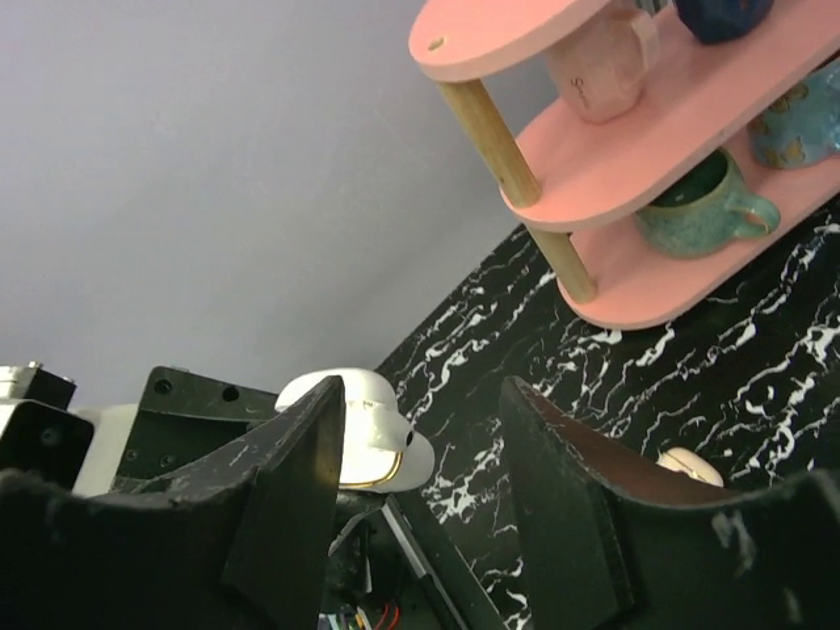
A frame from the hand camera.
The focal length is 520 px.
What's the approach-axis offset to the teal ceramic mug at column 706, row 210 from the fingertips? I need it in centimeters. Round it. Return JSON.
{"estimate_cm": 30}

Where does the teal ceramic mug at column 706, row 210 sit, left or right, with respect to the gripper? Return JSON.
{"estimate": "right"}

